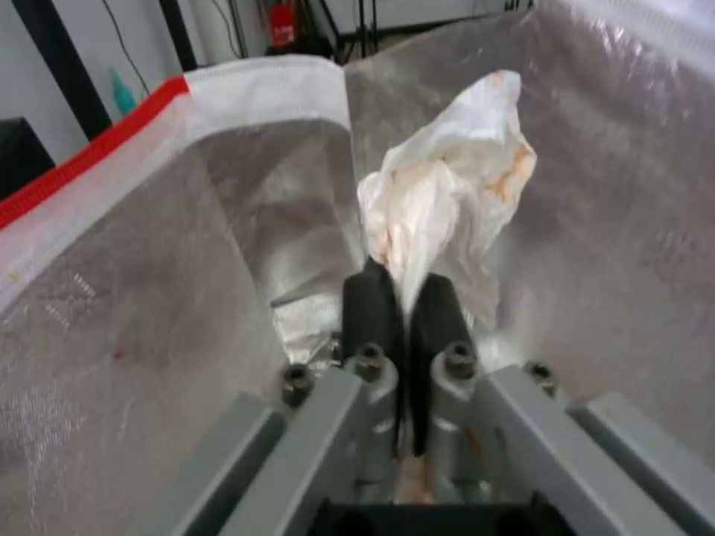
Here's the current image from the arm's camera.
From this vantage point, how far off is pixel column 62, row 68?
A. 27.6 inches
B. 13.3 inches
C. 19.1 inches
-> A. 27.6 inches
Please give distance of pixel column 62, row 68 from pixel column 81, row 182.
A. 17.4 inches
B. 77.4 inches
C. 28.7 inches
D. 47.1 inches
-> C. 28.7 inches
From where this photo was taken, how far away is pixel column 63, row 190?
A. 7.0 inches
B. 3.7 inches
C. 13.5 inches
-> A. 7.0 inches
